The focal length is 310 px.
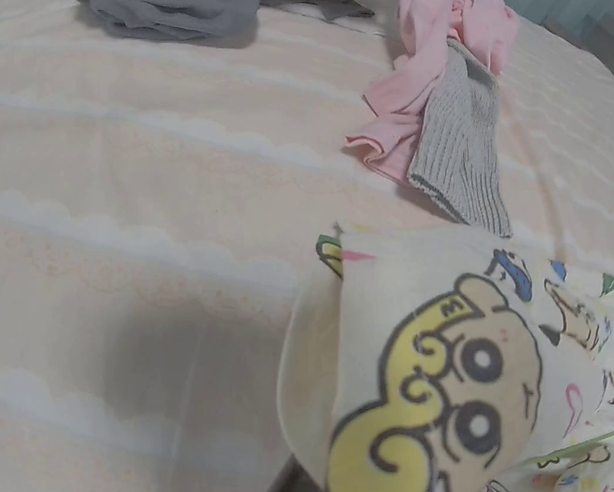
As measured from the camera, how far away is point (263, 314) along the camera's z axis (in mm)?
131

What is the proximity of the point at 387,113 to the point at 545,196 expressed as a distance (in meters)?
0.164

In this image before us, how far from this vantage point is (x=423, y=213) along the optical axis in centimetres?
18.1

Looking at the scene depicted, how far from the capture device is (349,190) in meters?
0.176

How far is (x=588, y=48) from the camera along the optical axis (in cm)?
100.6

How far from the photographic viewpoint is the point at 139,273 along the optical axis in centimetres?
12.9

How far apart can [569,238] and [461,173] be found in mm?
130

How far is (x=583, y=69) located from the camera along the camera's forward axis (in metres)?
0.634

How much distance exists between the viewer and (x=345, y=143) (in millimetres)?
180

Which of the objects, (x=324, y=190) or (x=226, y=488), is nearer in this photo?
(x=226, y=488)

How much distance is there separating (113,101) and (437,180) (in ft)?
0.693

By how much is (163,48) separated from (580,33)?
201.4cm

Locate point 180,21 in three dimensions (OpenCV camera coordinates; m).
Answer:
(-0.104, -0.175, 0.204)

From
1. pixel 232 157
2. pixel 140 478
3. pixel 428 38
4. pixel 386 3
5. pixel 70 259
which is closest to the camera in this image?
pixel 140 478

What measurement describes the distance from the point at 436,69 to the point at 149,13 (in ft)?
0.742

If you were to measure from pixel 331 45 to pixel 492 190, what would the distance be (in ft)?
0.666

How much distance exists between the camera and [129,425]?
9.9 cm

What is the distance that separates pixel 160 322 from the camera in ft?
0.396

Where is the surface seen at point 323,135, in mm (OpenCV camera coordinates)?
(10, -73, 195)

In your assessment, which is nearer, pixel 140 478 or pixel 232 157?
pixel 140 478

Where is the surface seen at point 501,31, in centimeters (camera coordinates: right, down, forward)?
(17.7, -20.8, 21.9)

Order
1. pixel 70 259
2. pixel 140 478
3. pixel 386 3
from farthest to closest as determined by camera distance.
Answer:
pixel 386 3, pixel 70 259, pixel 140 478

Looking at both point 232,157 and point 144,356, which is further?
point 232,157
